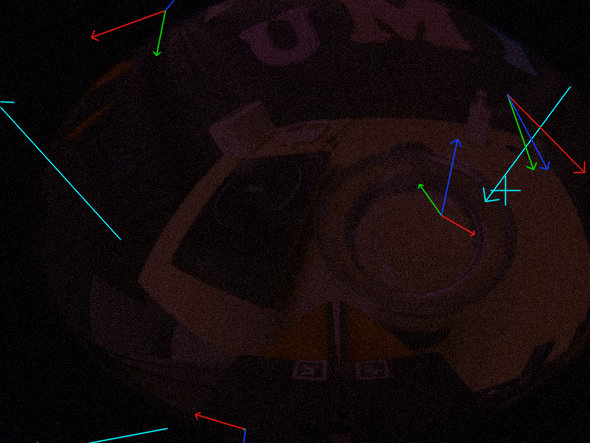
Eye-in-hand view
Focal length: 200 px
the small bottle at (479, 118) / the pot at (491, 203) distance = 300 mm
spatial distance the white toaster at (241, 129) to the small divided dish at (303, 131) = 199 mm
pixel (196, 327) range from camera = 290 mm
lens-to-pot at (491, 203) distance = 176 mm
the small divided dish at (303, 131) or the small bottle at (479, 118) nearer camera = the small bottle
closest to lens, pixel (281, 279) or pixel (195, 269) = pixel (281, 279)
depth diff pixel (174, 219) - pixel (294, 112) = -99 mm
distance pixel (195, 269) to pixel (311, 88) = 663 mm
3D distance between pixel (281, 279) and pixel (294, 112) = 658 mm
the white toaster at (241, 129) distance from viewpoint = 542 mm
